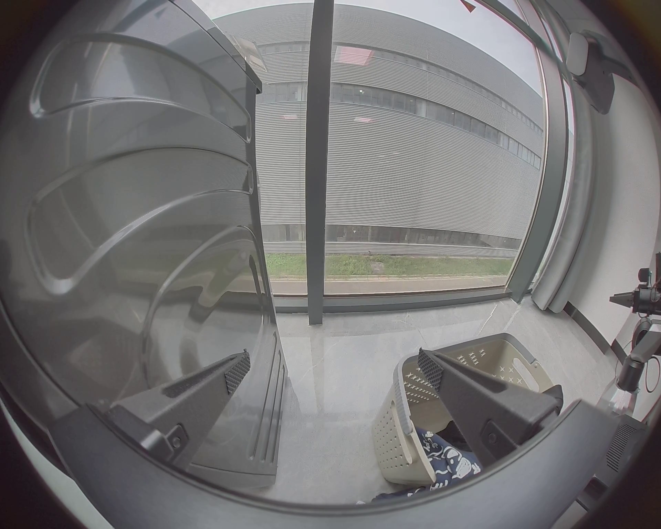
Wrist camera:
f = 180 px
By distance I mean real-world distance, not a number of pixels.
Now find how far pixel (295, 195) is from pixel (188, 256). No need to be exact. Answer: Roughly 24 inches.
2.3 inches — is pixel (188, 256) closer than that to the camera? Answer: No.
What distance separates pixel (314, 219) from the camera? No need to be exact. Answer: Roughly 24 inches.
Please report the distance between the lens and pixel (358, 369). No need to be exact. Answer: Roughly 25 inches.
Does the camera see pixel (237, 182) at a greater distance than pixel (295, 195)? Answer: No.
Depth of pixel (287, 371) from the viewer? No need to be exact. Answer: Roughly 23 inches.
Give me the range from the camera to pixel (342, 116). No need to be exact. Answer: Roughly 23 inches.
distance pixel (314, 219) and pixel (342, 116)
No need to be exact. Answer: Roughly 17 inches.
